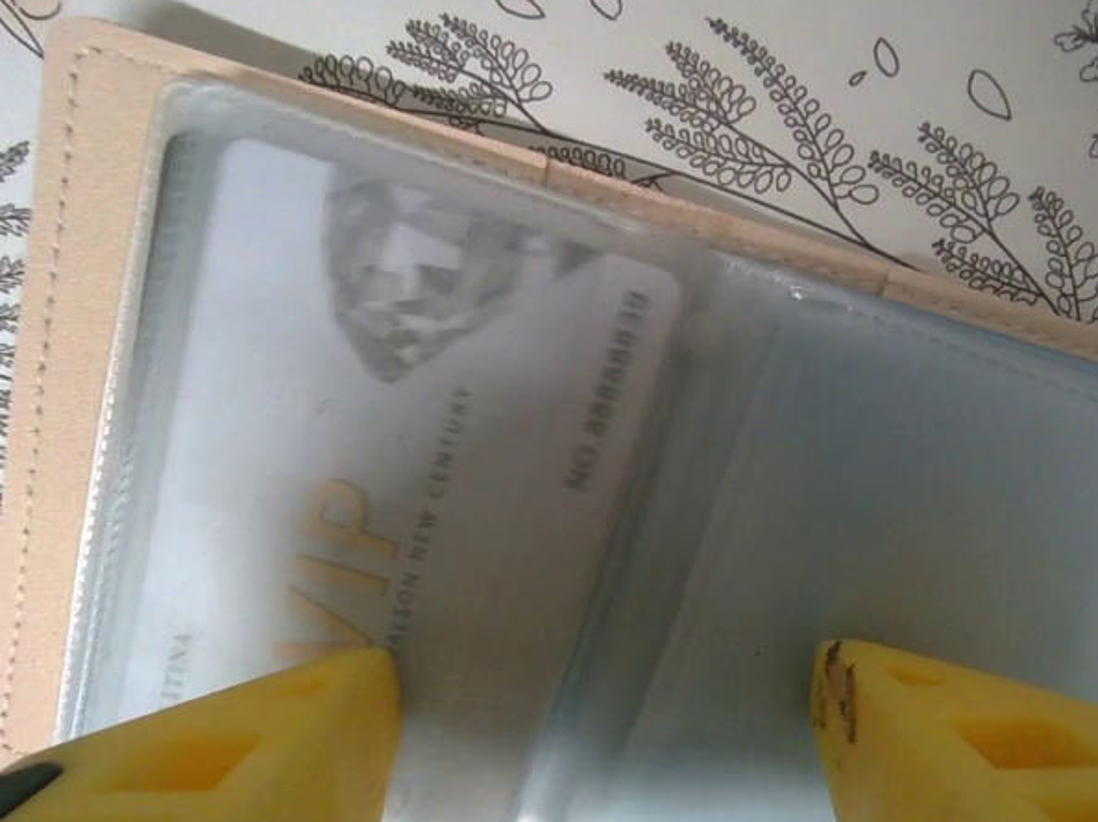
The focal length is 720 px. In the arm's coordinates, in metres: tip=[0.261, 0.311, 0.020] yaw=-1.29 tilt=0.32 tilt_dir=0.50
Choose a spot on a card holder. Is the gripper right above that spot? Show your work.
Card holder: at (555, 423)
Going straight down, the gripper lands at: (606, 678)
Offset right in the picture ≈ -0.006 m
Offset up in the picture ≈ 0.034 m
Picture right, in the arm's axes = (cos(yaw), sin(yaw)) = (cos(-1.29), sin(-1.29)) = (0.277, -0.961)
Picture up, in the arm's axes = (-sin(yaw), cos(yaw)) = (0.961, 0.277)
Move = offset right * picture right + offset up * picture up = -0.006 * (0.277, -0.961) + 0.034 * (0.961, 0.277) = (0.031, 0.015) m
New position = tip + move = (0.261, 0.311) + (0.031, 0.015) = (0.292, 0.326) m
Distance to move = sqrt(0.031^2 + 0.015^2) = 0.034 m
Lined up (within 0.02 m)? 0.034 >= 0.02, so no
